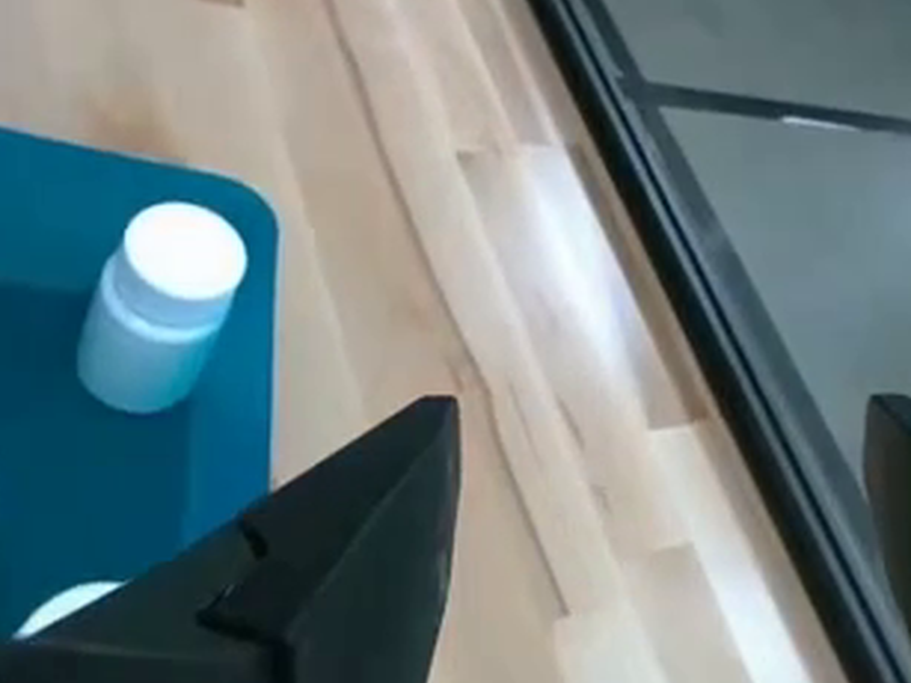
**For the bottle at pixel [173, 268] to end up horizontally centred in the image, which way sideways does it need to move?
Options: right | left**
right

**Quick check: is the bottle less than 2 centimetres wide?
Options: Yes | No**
No

